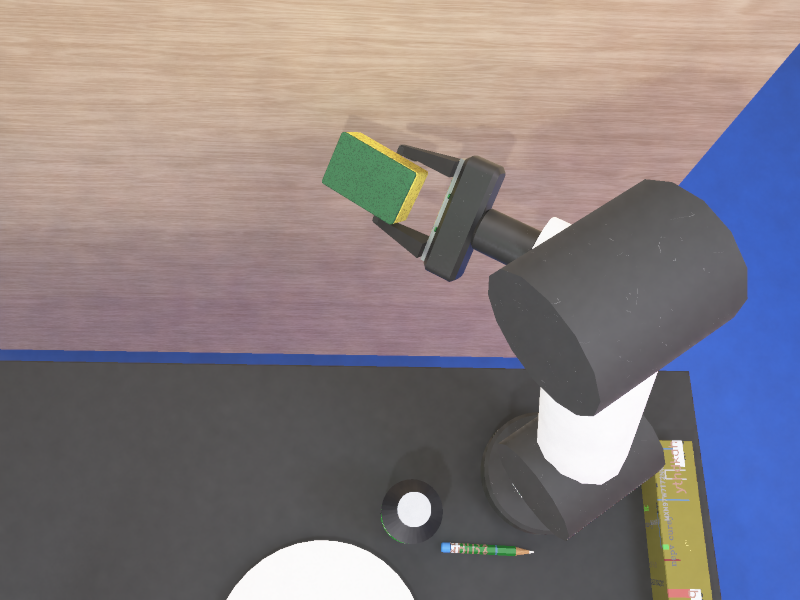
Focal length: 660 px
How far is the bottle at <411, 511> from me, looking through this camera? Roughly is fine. roughly 0.59 meters
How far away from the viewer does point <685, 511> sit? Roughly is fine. roughly 0.69 meters
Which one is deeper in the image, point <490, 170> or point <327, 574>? point <327, 574>
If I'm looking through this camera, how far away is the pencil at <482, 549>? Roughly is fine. roughly 0.70 meters
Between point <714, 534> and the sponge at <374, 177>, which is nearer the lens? the sponge at <374, 177>
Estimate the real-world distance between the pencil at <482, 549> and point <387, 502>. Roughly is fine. roughly 0.15 meters
